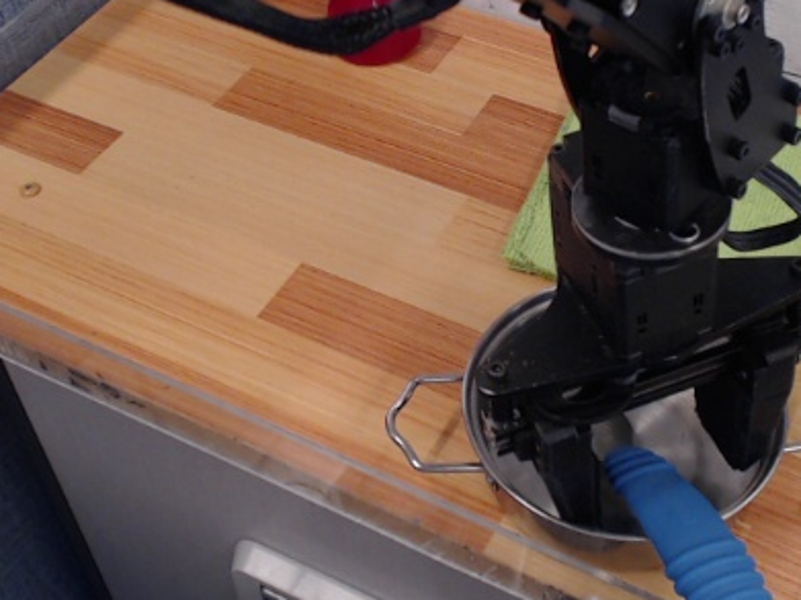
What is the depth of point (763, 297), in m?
0.344
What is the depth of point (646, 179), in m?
0.292
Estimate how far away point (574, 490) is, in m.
0.353
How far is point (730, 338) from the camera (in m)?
0.358
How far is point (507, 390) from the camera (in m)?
0.328
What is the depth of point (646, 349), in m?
0.330
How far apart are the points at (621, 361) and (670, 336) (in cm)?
1.5
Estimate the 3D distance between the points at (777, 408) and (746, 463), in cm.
2.5
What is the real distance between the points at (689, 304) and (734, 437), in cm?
7.1
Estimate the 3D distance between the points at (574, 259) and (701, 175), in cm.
5.7
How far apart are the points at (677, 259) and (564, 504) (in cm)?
9.4
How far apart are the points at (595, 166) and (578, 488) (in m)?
0.102
